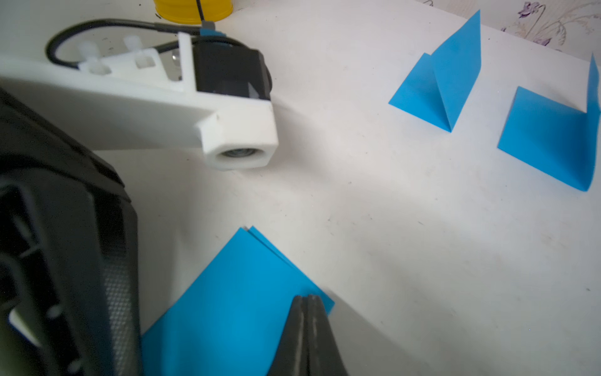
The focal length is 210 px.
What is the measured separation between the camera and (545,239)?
13.1 centimetres

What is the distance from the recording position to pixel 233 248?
111 millimetres

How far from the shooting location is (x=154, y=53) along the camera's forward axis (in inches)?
3.44

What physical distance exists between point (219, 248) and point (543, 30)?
20.05 inches

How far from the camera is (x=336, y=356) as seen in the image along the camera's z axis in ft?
0.190

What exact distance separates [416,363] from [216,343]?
0.287 feet

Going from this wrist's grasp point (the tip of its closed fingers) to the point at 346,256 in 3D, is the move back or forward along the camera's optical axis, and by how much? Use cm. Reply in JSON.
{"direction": "forward", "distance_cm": 1.9}

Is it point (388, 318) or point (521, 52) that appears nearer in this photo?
point (388, 318)

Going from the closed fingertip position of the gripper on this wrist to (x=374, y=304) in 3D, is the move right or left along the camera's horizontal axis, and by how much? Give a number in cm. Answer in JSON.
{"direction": "right", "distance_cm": 3.5}

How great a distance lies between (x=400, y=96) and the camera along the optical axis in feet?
0.641

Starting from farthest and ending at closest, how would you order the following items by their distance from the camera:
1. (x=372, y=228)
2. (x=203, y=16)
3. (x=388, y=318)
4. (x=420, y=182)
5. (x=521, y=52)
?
(x=521, y=52)
(x=203, y=16)
(x=420, y=182)
(x=372, y=228)
(x=388, y=318)

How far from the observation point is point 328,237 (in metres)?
0.118

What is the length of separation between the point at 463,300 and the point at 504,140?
142 mm

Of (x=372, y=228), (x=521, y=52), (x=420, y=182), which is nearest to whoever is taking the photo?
(x=372, y=228)

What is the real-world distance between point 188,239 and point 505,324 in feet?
0.544

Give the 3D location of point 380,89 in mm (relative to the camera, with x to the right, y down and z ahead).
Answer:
(74, -86, 200)

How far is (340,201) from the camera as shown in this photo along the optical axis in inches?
5.18

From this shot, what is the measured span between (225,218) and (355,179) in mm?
85

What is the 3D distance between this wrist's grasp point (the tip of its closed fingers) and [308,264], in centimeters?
2.0

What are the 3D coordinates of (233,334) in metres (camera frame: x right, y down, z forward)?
(-0.030, 0.060, 0.092)

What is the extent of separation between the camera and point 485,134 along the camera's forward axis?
7.04 inches

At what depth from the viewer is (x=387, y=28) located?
0.905 feet

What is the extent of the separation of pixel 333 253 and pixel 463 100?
0.625ft

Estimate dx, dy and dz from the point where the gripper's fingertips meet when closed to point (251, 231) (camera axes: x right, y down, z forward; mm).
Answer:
(-29, -28, 21)

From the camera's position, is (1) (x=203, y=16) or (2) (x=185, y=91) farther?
(1) (x=203, y=16)

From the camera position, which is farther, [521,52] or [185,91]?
[521,52]

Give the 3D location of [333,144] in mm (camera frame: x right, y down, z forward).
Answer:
(23, -29, 156)
